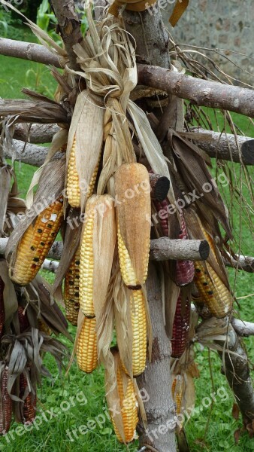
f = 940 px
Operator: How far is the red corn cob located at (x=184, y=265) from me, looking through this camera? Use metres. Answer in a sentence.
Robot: Relative to the camera, the red corn cob located at (x=184, y=265) sits at a depth of 1.6 metres.
